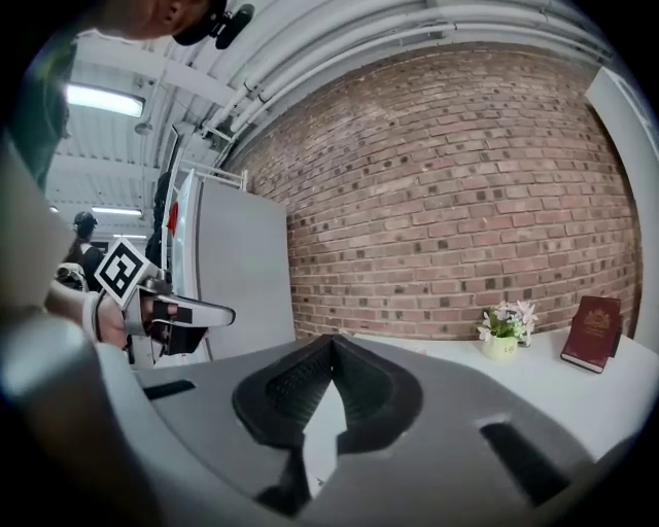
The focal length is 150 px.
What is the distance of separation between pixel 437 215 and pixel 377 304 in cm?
47.0

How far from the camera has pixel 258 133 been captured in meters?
1.29

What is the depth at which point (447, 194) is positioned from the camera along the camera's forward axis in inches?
20.99

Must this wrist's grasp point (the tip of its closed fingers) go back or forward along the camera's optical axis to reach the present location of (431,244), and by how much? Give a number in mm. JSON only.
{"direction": "forward", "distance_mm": 468}

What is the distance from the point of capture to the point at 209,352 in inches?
17.98

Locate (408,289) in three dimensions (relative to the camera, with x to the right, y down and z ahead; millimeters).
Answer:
(326, 135, 624)

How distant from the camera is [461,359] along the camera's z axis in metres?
0.38

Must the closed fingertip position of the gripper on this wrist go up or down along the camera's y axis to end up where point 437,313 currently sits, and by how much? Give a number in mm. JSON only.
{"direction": "down", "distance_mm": 176}

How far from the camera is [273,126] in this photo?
1161 mm

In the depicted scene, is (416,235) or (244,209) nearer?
(416,235)

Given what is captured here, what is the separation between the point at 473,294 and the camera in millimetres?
483

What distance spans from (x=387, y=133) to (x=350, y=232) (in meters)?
0.56

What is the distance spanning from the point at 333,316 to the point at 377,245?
0.45m

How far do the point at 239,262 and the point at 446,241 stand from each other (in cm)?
88.4

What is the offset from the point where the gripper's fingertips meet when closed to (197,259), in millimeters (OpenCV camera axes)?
(-500, -48, 367)

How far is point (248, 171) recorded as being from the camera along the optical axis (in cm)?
132.5

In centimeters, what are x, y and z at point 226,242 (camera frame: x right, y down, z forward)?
(-45.4, -6.9, 58.4)

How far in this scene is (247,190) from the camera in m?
1.31

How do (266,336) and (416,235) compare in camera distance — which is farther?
(266,336)

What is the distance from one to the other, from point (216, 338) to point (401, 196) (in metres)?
0.98

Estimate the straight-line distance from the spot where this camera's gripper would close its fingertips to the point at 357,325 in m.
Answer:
0.71

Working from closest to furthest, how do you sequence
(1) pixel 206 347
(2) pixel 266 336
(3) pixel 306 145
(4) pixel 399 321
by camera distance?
(1) pixel 206 347 → (4) pixel 399 321 → (2) pixel 266 336 → (3) pixel 306 145

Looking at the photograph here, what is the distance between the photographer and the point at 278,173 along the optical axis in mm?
1071

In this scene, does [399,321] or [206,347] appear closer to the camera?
[206,347]

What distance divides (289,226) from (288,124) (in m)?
0.93

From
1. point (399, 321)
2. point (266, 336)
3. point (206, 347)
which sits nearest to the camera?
point (206, 347)

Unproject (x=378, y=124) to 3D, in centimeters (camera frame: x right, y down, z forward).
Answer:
(24.7, -72.9, 66.8)
